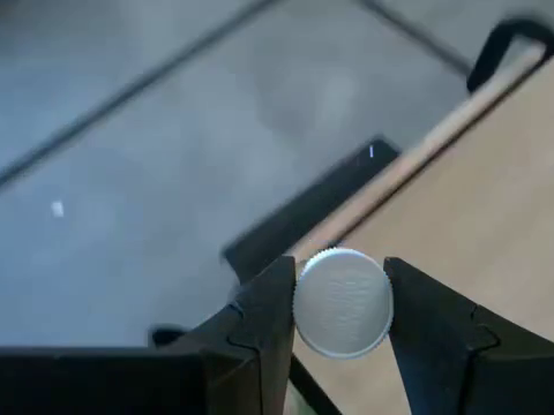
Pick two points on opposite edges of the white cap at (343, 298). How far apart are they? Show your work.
True size ~ 2.7 cm
Edges: (343, 248), (343, 357)
Size in the image = 357 - 248 = 109 px
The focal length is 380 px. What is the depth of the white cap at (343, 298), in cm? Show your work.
Distance = focal length * true size / size in the image = 380 * 2.7 / 109 = 9.4 cm
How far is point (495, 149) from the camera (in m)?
0.280
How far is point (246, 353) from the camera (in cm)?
5.5
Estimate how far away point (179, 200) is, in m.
1.331
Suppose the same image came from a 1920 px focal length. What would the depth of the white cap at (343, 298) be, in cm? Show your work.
Distance = focal length * true size / size in the image = 1920 * 2.7 / 109 = 47.6 cm
